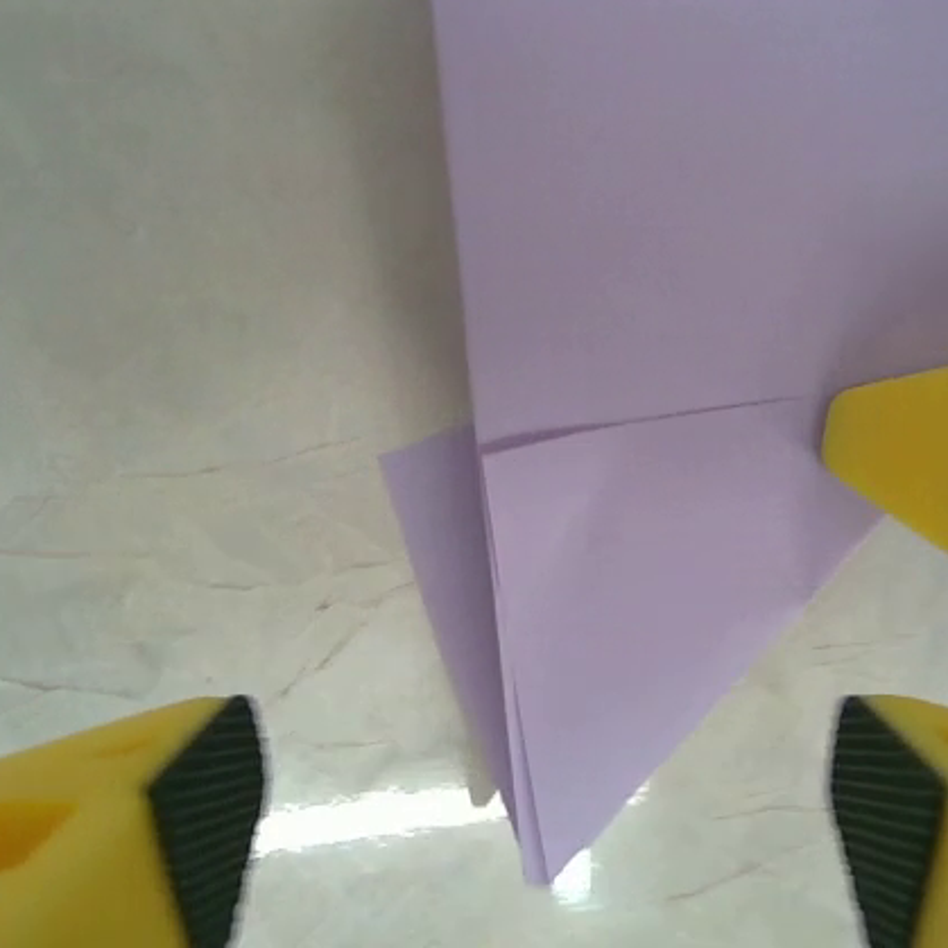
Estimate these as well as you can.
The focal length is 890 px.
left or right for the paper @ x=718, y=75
right

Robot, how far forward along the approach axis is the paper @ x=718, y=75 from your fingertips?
10.2 centimeters

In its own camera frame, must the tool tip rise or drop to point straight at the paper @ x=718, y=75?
up

